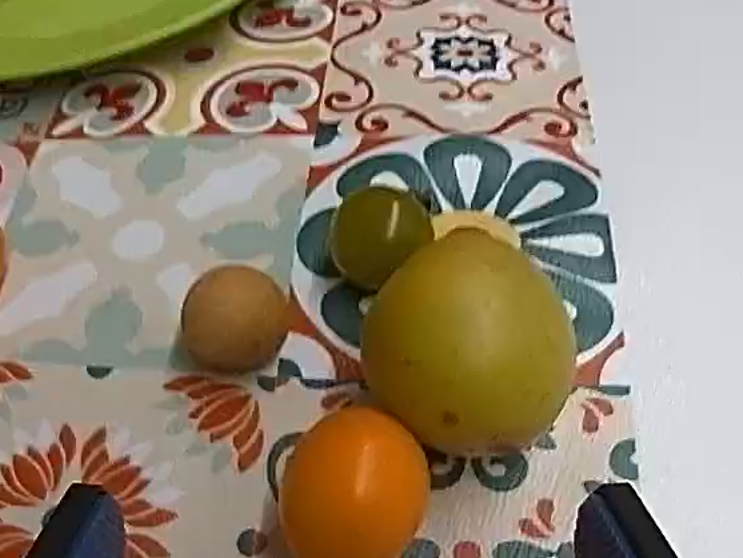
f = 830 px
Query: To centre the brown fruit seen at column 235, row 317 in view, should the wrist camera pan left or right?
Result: left
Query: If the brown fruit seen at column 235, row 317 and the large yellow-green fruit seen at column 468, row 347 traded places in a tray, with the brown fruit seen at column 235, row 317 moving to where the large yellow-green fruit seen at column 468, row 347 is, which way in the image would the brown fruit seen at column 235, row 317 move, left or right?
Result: right
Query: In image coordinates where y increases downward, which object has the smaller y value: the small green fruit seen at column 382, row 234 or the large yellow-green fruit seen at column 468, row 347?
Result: the small green fruit
